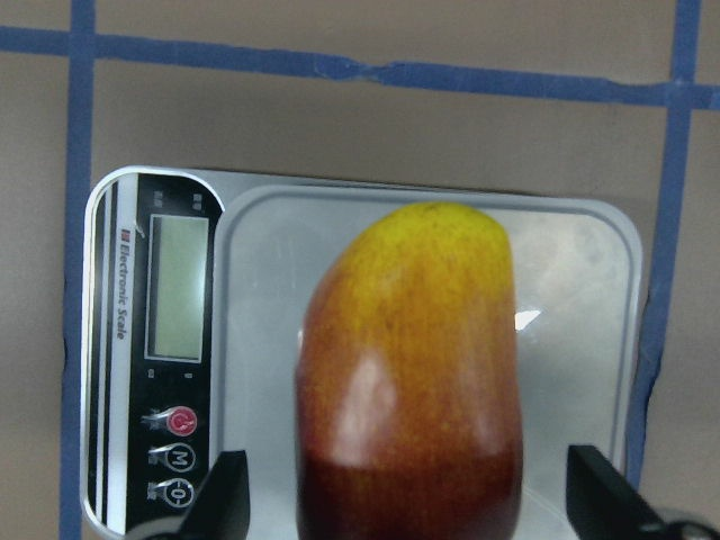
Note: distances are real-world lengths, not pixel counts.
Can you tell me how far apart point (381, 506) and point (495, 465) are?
0.029 meters

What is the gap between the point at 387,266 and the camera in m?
0.124

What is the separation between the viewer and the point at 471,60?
7.97 inches

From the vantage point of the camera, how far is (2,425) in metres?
0.221

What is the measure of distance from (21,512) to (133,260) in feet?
0.420

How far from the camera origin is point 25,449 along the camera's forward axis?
22.2 centimetres

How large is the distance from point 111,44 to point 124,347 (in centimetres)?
11.6

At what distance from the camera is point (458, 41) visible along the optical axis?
0.661 ft

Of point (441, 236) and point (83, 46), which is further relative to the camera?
point (83, 46)

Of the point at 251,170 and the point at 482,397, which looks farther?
the point at 251,170

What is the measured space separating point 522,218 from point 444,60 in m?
0.068

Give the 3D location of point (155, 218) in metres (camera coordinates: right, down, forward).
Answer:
(-0.080, -0.018, 0.196)

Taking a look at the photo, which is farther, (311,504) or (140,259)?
(140,259)

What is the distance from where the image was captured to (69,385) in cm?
21.9

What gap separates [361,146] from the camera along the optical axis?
0.205 metres

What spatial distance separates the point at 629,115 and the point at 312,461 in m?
0.176

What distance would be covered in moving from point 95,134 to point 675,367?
255mm

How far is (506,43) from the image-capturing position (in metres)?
0.202

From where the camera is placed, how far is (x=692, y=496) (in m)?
0.228

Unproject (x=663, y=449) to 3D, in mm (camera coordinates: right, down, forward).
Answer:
(127, 78, 226)

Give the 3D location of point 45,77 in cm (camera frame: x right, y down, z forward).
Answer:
(-12.4, -7.3, 20.1)
